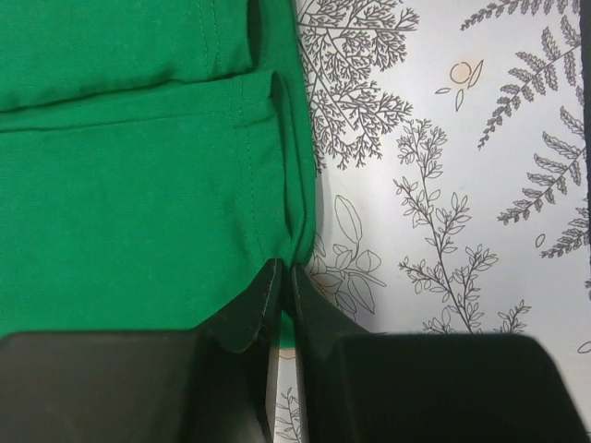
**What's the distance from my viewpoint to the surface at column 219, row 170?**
Looks like 6.1 inches.

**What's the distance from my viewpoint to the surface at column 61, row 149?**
Looks like 6.5 inches.

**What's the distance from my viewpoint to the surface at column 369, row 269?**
Looks like 5.8 inches.

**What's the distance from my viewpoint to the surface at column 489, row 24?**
Looks like 5.0 inches.

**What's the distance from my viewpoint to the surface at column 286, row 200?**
Looks like 5.9 inches.

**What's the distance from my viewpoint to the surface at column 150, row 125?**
Looks like 6.1 inches.

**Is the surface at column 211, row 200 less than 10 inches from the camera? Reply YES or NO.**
YES

